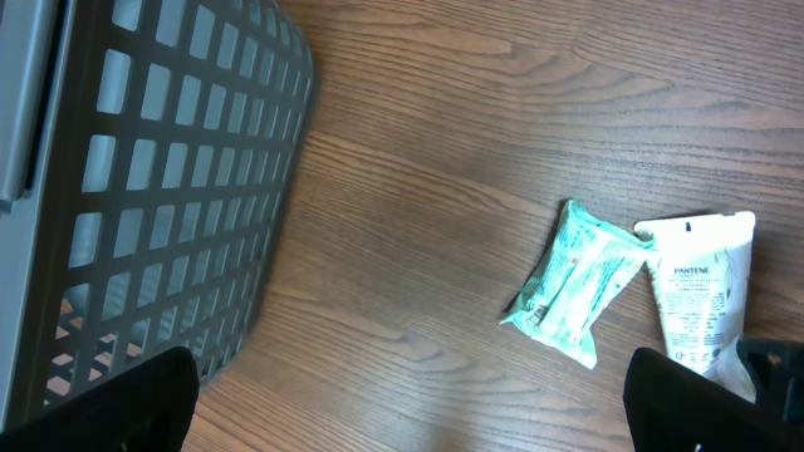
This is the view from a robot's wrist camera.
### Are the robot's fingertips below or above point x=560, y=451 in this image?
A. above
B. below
A

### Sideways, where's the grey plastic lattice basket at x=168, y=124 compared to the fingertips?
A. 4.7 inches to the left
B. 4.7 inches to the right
A

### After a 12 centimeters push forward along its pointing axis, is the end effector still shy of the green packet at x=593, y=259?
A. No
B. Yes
B

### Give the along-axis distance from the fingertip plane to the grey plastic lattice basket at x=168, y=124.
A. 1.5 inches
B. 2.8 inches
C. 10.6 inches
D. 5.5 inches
D

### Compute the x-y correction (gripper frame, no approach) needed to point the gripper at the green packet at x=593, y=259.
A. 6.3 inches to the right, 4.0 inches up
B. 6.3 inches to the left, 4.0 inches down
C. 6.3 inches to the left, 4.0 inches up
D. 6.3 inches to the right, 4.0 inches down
D

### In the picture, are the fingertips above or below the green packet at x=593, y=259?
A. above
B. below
B

